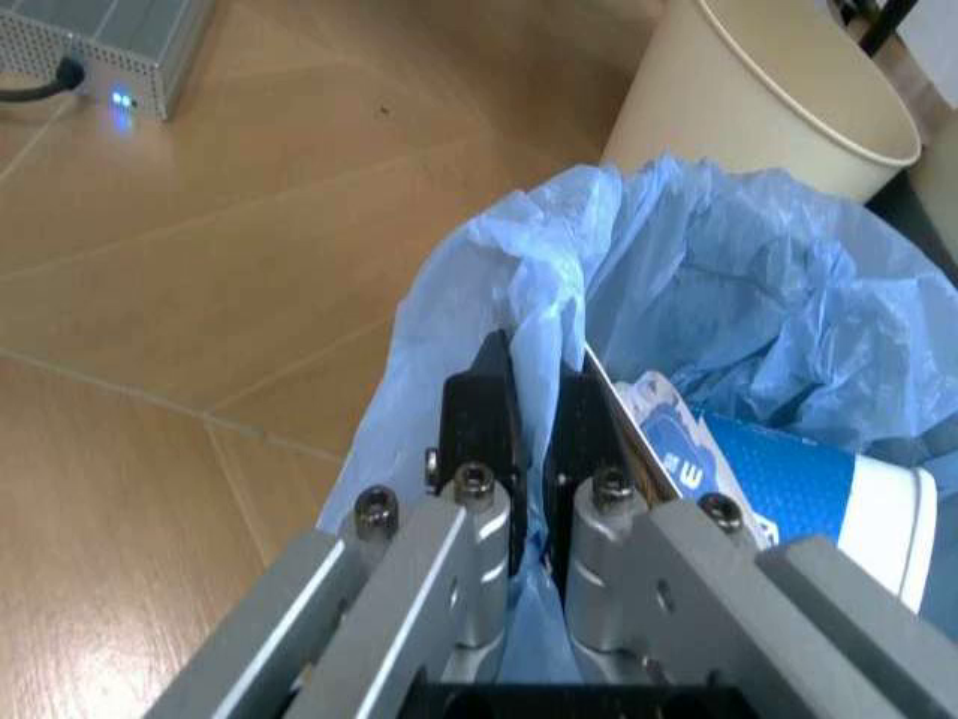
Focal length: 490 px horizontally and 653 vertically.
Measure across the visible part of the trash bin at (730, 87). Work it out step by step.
Physical size ≈ 23.2 cm
Edges: (636, 76), (905, 109)
Size in the image = sqrt((905 - 636)^2 + (109 - 76)^2) = 271 px
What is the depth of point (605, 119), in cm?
75.7
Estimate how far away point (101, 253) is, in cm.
39.1
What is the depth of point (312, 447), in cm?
38.3
